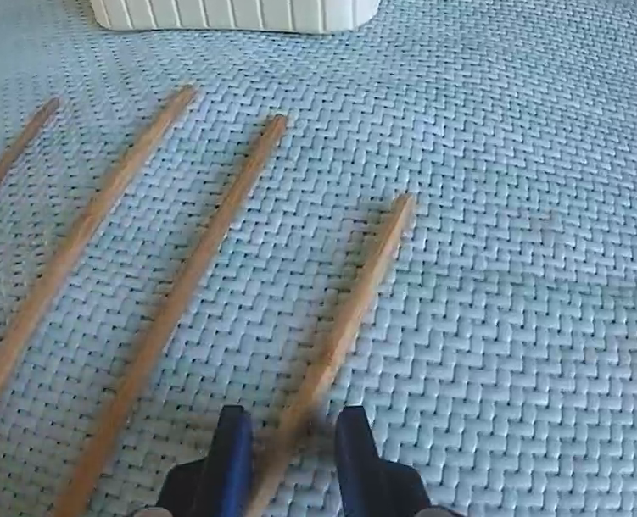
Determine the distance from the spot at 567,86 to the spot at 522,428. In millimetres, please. 163mm
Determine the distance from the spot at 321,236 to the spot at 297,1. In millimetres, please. 127mm
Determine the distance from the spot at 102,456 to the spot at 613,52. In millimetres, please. 292mm
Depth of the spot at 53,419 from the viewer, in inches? 5.1in
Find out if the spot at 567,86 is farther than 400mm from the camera No
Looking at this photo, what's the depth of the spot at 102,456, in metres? 0.121m
